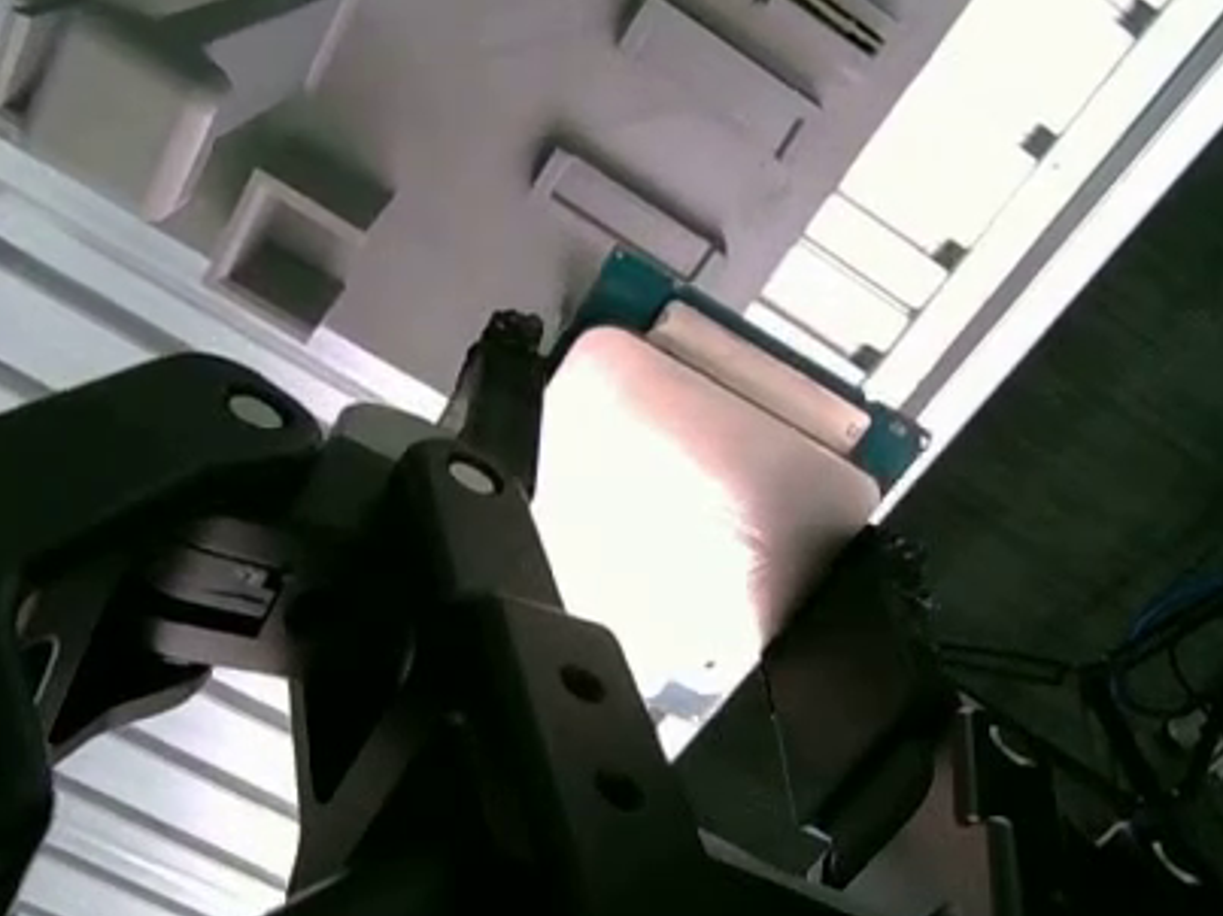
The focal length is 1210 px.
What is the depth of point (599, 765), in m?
0.08
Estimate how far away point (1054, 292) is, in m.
0.37
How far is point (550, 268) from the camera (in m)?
0.36
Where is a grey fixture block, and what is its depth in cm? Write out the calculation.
Pixel: (666, 40)
Edges: (631, 17), (797, 130)
Size in pixels = sqrt((797 - 631)^2 + (130 - 17)^2) = 201 px
Actual size: about 5.4 cm
Depth = focal length * actual size / size in pixels = 1210 * 5.4 / 201 = 32.5 cm
